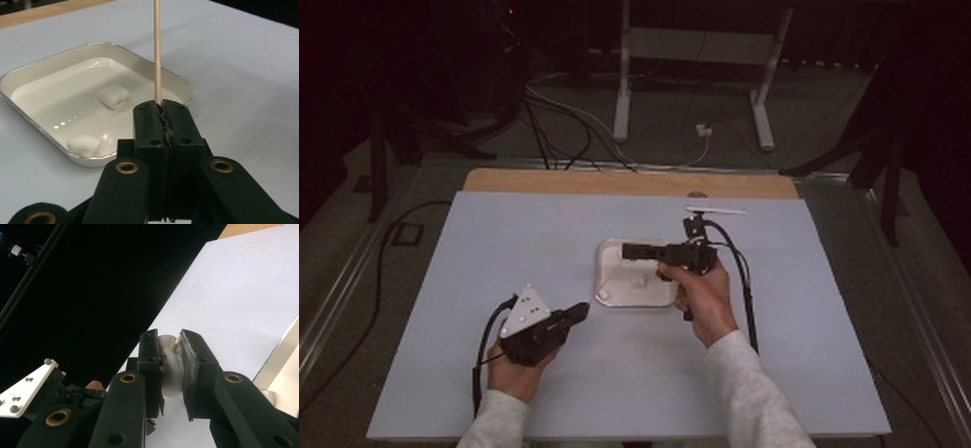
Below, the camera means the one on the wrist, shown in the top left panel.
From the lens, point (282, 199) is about 21.1 centimetres away.
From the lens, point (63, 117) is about 24.5 centimetres away.
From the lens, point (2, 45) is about 33.4 centimetres away.
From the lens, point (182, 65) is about 35.1 centimetres away.
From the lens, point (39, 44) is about 34.7 centimetres away.
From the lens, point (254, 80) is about 34.4 centimetres away.
